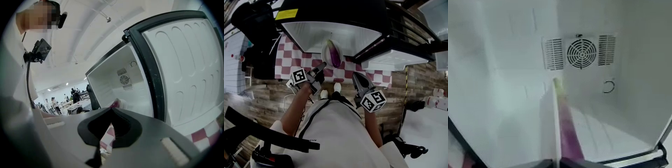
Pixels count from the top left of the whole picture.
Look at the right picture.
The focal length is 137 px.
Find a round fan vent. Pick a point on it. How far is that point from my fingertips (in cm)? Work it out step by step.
Where the fingertips would meet: at (559, 157), depth ~ 11.0 cm
Round fan vent: at (582, 53), depth ~ 38.0 cm
Forward = object depth - fingertip depth = 38.0 - 11.0 = 27.0 cm
Right of the fingertips ~ 8.2 cm
Down from the fingertips ~ -17.1 cm
Total distance = sqrt(forward**2 + right**2 + down**2) = sqrt(27.0**2 + 8.2**2 + (-17.1)**2) = 33.0 cm
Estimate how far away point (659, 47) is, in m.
0.237
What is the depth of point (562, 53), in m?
0.379
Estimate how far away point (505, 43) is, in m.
0.355
